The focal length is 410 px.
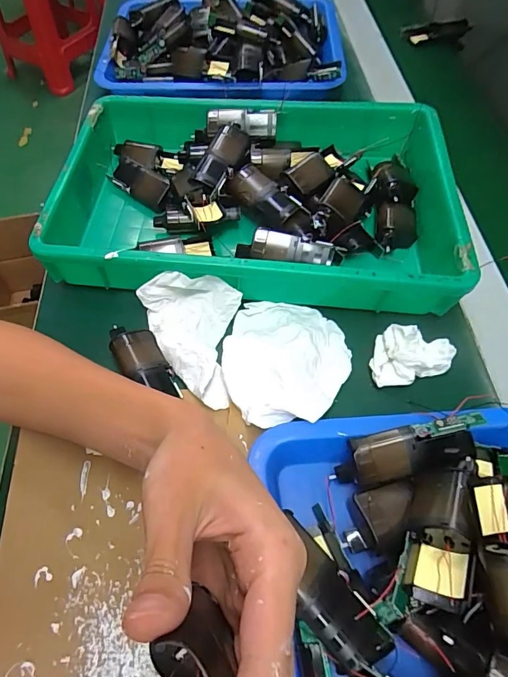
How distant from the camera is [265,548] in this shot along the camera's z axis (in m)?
0.164

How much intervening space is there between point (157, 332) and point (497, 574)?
26.9 cm

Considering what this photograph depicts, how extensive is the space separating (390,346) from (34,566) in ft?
1.038

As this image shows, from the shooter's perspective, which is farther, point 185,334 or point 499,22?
point 499,22

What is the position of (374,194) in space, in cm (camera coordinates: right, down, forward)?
(11.7, -14.5, 44.0)

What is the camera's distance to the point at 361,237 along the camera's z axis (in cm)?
41.5

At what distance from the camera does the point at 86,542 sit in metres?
0.279

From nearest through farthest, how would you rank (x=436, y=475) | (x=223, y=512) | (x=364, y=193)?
(x=223, y=512) → (x=436, y=475) → (x=364, y=193)

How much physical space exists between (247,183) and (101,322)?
206 millimetres

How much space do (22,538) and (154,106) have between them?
17.90 inches

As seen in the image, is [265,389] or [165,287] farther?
[165,287]

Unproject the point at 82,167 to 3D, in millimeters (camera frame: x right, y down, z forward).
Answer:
(-184, -182, 418)

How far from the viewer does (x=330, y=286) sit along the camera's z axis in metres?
0.357

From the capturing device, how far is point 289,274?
1.123 feet

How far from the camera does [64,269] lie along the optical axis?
35.7 cm

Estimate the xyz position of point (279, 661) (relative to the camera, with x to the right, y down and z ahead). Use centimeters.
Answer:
(0.7, 10.3, 13.5)

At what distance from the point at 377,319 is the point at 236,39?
45.4 centimetres

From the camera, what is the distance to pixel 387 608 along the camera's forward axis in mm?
256

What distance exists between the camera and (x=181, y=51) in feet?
1.814

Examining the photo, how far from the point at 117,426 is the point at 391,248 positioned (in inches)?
12.39

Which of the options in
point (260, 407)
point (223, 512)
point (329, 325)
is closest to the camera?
point (223, 512)

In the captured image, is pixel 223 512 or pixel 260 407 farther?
pixel 260 407

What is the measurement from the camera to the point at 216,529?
17.8 cm
